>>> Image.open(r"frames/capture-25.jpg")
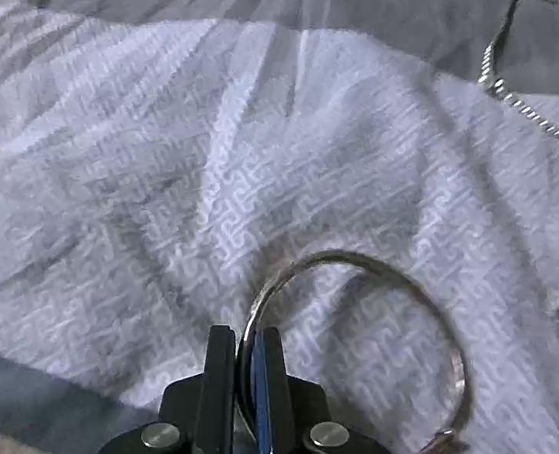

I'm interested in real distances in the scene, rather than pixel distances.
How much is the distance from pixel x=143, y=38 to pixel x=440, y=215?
15.9 cm
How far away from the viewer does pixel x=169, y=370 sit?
12.5 cm
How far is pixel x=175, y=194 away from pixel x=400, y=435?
10.4 cm
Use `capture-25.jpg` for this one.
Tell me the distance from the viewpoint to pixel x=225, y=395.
9.1 cm
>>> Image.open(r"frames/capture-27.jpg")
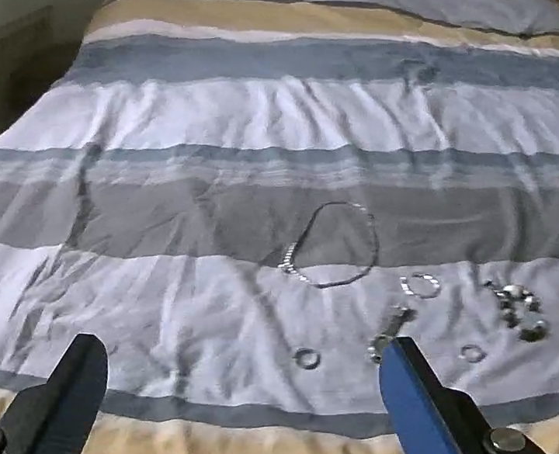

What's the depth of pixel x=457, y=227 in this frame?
54.2 cm
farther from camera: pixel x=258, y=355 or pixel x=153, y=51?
pixel x=153, y=51
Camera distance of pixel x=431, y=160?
68.1 cm
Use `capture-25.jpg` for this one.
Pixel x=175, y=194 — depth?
15.9 cm
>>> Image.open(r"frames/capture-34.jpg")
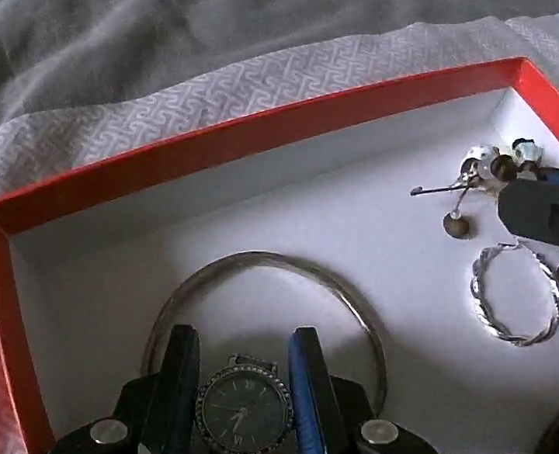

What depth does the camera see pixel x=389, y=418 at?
12.7 cm
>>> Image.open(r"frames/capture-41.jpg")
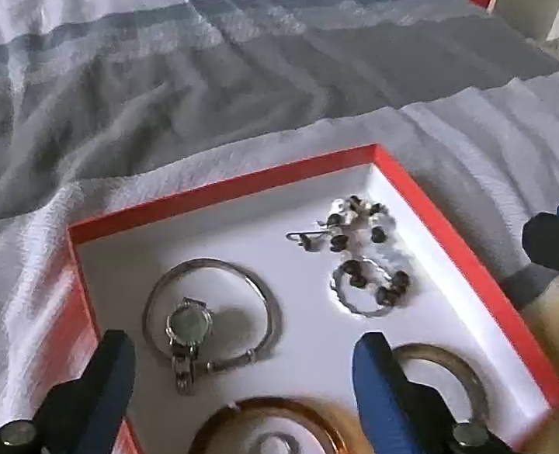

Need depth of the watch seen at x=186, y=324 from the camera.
24.5 cm
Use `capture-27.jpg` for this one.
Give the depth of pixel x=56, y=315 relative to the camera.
43.4 cm
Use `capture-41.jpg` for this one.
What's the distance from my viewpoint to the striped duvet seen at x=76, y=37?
42.5 cm
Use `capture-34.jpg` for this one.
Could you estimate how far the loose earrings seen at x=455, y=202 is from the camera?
17.2 cm
